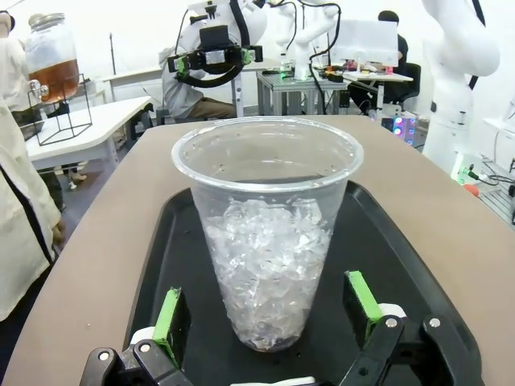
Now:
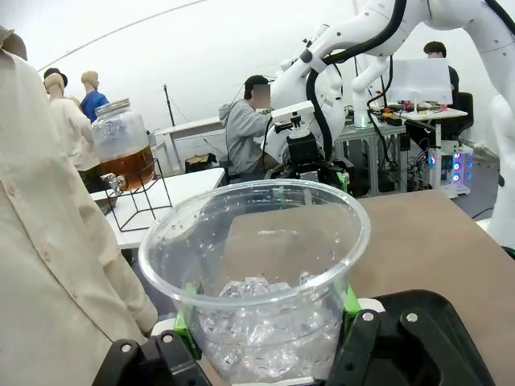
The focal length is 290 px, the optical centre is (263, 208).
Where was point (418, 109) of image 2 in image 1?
[362, 69]
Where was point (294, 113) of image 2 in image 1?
[209, 3]
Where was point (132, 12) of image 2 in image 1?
out of view
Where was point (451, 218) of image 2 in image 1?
[375, 134]
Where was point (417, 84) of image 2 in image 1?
[363, 44]
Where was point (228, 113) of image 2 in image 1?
[168, 57]
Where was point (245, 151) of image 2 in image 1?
[180, 95]
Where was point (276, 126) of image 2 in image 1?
[191, 18]
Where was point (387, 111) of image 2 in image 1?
[330, 69]
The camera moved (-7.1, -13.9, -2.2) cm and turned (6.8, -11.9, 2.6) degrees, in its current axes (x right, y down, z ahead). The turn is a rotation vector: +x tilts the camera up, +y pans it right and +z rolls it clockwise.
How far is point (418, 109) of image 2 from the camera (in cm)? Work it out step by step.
In image 1: (362, 69)
Lens distortion: too large to triangulate
Depth ≈ 226.9 cm
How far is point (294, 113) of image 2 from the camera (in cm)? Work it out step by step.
In image 1: (209, 3)
Lens distortion: too large to triangulate
Depth ≈ 49.1 cm
